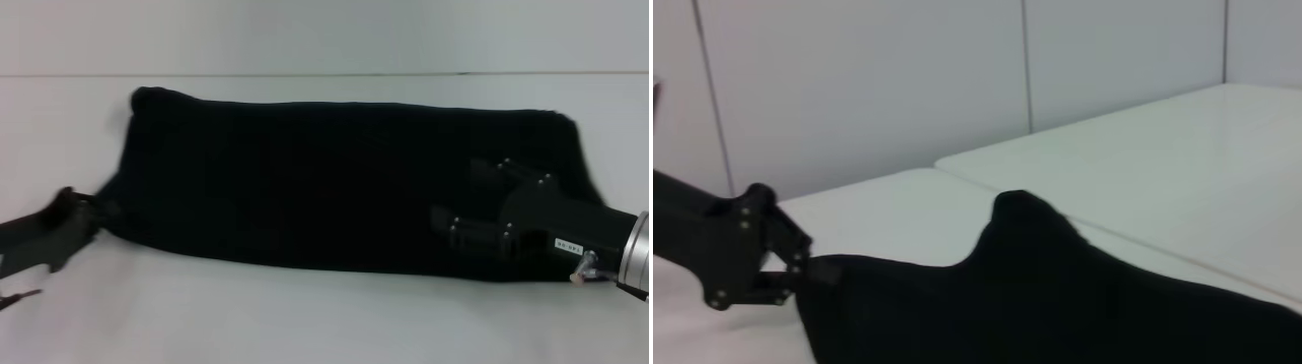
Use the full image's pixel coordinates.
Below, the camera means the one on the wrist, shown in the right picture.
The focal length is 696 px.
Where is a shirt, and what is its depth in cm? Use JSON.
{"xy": [1092, 351], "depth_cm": 40.8}
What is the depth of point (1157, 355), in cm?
40.0
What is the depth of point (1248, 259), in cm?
51.6
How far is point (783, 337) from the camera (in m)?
0.454
